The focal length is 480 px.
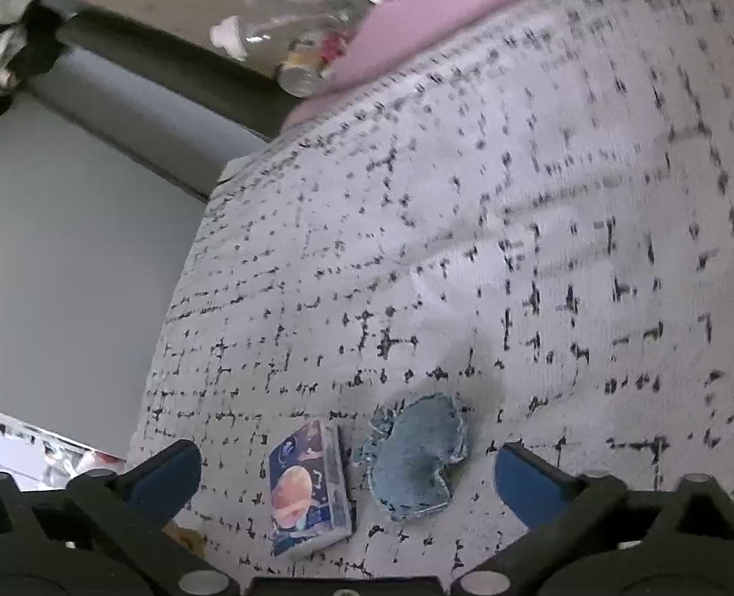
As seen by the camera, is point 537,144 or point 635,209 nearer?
point 635,209

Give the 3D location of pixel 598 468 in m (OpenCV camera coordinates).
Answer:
(0.086, 0.061, 0.153)

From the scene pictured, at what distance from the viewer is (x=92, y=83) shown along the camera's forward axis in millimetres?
1109

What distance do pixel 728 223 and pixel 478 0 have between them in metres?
0.333

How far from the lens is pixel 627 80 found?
0.717 ft

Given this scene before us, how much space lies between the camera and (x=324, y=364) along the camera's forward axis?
31.0 centimetres

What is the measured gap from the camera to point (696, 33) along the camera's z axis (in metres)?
0.193

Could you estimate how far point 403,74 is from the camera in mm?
385

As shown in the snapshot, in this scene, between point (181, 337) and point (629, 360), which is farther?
point (181, 337)

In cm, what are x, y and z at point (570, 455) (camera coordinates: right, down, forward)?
(7.8, 5.8, 16.3)

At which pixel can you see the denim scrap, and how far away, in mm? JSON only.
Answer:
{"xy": [416, 458], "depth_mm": 209}

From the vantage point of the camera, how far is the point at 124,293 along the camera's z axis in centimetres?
134.1

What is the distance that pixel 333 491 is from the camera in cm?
23.7

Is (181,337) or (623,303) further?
(181,337)

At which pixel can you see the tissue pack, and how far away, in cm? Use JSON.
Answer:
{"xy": [308, 487], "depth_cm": 24.1}

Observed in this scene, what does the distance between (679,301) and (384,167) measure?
0.788ft

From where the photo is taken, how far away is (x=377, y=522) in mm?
220

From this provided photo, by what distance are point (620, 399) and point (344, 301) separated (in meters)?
0.201
